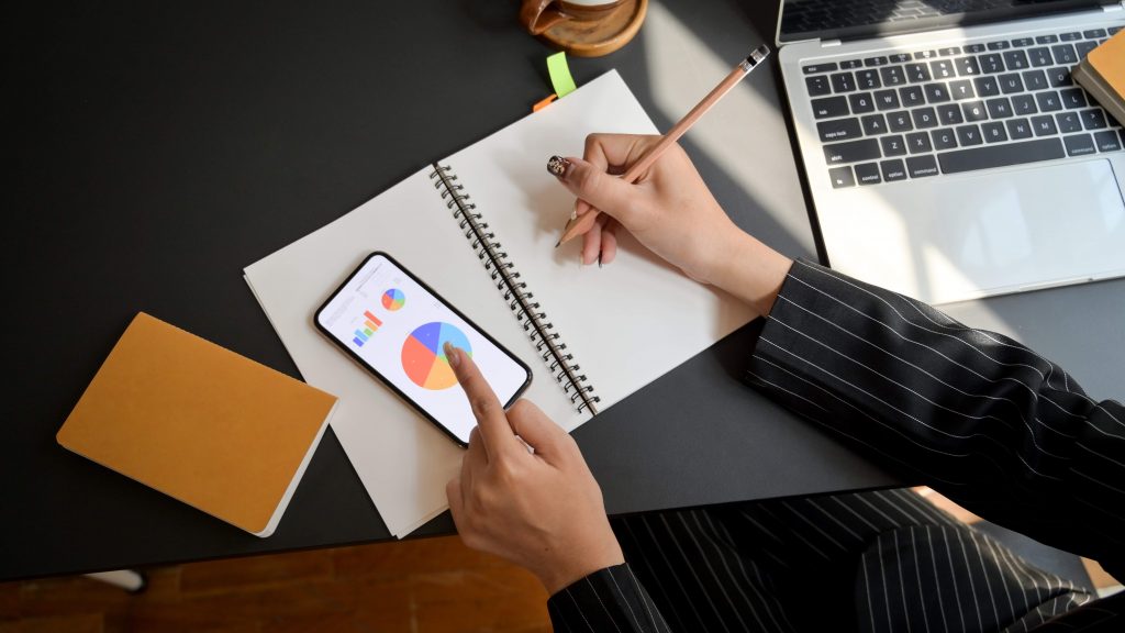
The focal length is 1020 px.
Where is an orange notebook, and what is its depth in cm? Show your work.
Pixel: (200, 424)
Opposite edges: (88, 387), (309, 461)
Size in the image = √((309 − 88)² + (461 − 387)²) = 233 px
True size ≈ 15.9 cm
Depth = focal length × true size / size in the image = 1020 × 15.9 / 233 = 69.6 cm
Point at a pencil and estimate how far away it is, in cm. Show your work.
Pixel: (671, 136)
Opposite edges: (555, 244), (766, 46)
Size in the image = √((766 − 555)² + (244 − 46)²) = 289 px
True size ≈ 19.5 cm
Depth = focal length × true size / size in the image = 1020 × 19.5 / 289 = 68.8 cm
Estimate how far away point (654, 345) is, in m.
0.728
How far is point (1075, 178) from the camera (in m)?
0.767
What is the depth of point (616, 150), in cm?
74.0
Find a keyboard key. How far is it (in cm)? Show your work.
Pixel: (1000, 155)
Opposite edges: (942, 164), (1061, 146)
Size in the image = √((1061 − 942)² + (164 − 146)²) = 120 px
True size ≈ 9.1 cm
Depth = focal length × true size / size in the image = 1020 × 9.1 / 120 = 77.3 cm
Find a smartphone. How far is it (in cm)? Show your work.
Pixel: (415, 343)
Opposite edges: (336, 288), (505, 408)
Size in the image = √((505 − 336)² + (408 − 288)²) = 207 px
True size ≈ 14.7 cm
Depth = focal length × true size / size in the image = 1020 × 14.7 / 207 = 72.4 cm
